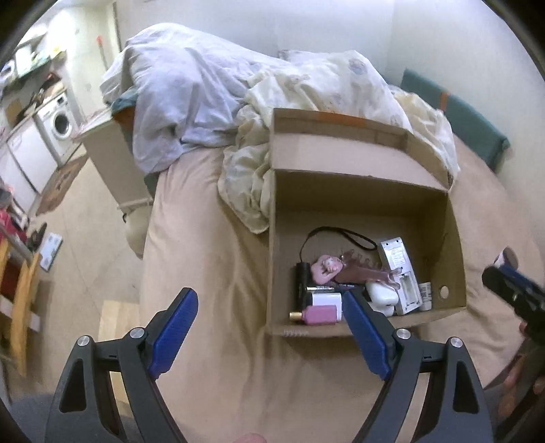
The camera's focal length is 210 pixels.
camera to the point at (261, 288) distance pls
Answer in a sentence.

From the lens, the point at (261, 288) is about 29.5 cm away.

camera to the pink clip at (325, 268) distance pls
Answer in a sentence.

From the lens, the pink clip at (325, 268) is about 28.4 cm away.

camera to the black flashlight at (301, 281) distance pls
Answer in a sentence.

From the lens, the black flashlight at (301, 281) is about 28.0 cm away.

camera to the tan bedsheet at (211, 273) distance pls
Answer in a sentence.

From the lens, the tan bedsheet at (211, 273) is about 30.7 cm away.

camera to the white case at (382, 295) distance pls
Answer in a sentence.

From the lens, the white case at (382, 295) is about 24.8 cm away.

camera to the pink bottle at (322, 314) distance pls
Answer in a sentence.

From the lens, the pink bottle at (322, 314) is about 24.1 cm away.

I'm trying to tell which is farther from the camera, the brownish comb at (361, 271) or the point at (157, 110). Answer in a sentence.

Ranking the brownish comb at (361, 271) and the point at (157, 110) by depth, the farther comes out as the point at (157, 110).

